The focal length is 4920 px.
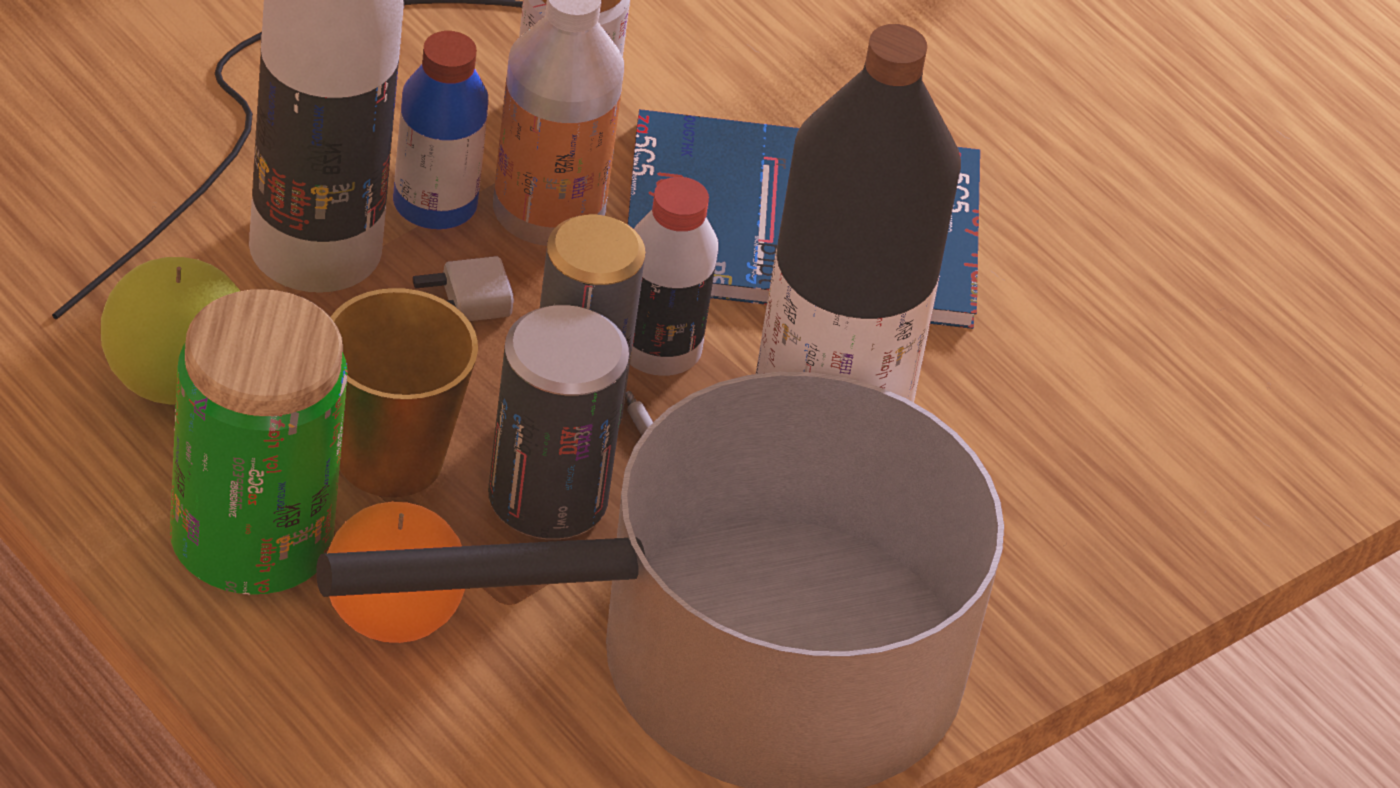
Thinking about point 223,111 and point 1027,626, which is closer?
point 1027,626

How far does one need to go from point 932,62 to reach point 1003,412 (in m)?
0.292

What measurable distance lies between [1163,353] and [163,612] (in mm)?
608

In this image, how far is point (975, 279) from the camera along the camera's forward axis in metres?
2.831

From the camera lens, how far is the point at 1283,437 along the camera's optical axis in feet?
9.147

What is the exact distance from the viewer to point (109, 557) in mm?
2629

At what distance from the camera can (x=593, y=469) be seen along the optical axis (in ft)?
8.651

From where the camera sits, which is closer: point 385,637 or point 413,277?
point 385,637

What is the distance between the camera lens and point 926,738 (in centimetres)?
258.0

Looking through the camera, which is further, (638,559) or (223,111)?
(223,111)

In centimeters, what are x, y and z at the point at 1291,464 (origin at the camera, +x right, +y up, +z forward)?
(33.4, -4.0, 277.4)

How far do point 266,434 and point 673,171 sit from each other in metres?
0.426

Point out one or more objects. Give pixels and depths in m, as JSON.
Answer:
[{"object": "charger", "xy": [473, 287], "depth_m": 2.774}]

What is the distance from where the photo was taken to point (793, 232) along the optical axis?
2.584m

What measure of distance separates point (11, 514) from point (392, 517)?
0.219 m

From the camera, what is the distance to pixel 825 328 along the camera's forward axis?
2605 millimetres

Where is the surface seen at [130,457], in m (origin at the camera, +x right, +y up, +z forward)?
(-0.310, -0.035, 2.681)

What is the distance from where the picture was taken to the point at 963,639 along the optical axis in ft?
8.325
